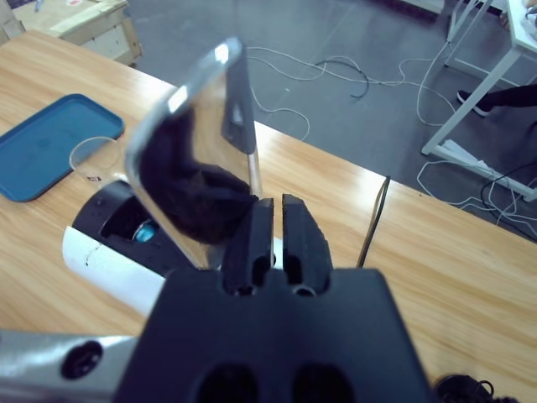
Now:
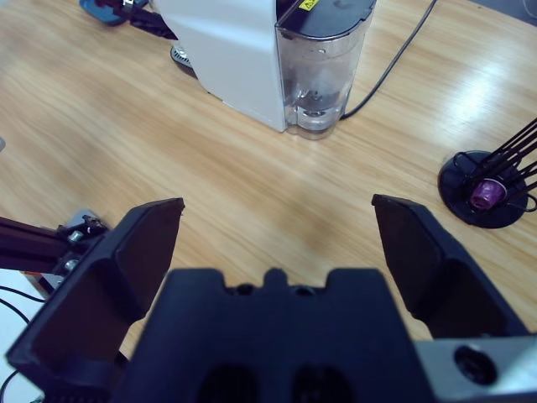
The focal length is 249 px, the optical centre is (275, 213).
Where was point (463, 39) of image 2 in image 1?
[414, 234]
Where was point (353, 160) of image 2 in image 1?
out of view
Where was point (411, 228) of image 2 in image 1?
on the gripper
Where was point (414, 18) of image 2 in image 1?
[369, 211]
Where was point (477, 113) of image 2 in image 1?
[442, 324]
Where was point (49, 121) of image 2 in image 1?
out of view
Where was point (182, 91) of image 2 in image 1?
[124, 313]
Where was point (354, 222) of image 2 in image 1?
out of view
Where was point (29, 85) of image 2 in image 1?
out of view
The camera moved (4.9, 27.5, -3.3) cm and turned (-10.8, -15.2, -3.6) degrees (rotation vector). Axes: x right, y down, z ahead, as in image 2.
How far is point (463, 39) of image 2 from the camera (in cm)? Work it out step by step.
Same point in image 1: (414, 234)
Lens distortion: too large to triangulate
Depth by eye ≈ 41.3 cm
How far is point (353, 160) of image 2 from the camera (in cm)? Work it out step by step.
Same point in image 1: out of view, so can't triangulate
Depth by eye ≈ 36.8 cm
